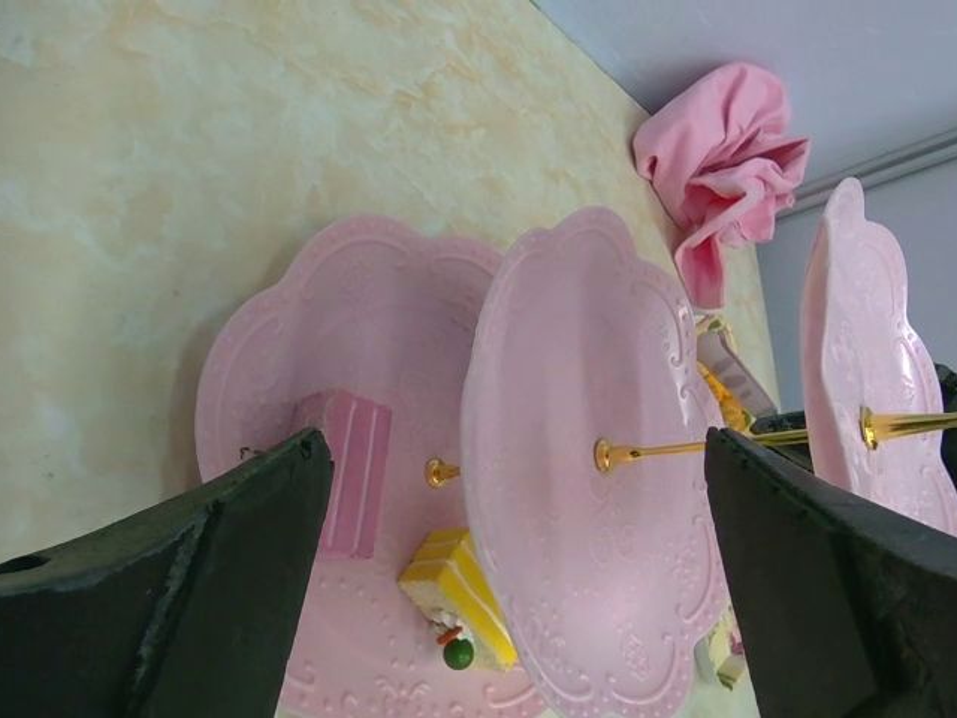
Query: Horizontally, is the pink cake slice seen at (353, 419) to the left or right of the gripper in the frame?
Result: left
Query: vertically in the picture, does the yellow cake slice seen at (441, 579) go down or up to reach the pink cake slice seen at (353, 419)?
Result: up
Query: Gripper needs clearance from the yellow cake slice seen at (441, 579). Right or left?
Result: right
